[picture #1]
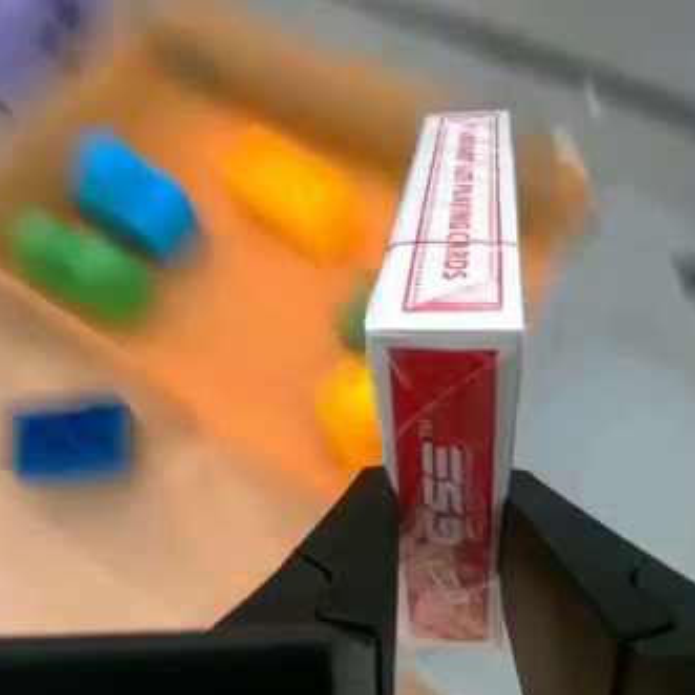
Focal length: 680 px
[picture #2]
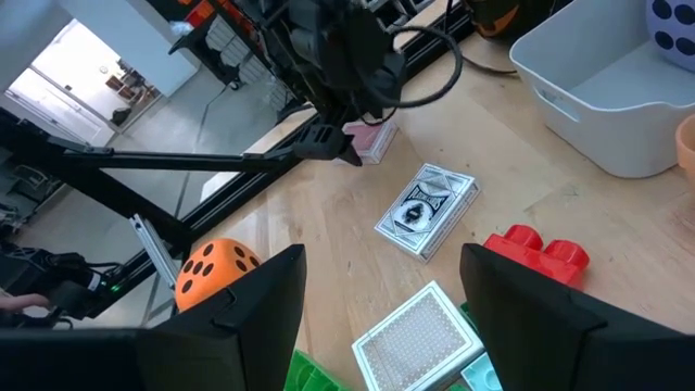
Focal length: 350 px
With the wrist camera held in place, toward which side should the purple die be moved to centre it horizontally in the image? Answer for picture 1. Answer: Right
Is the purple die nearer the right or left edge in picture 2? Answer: Right
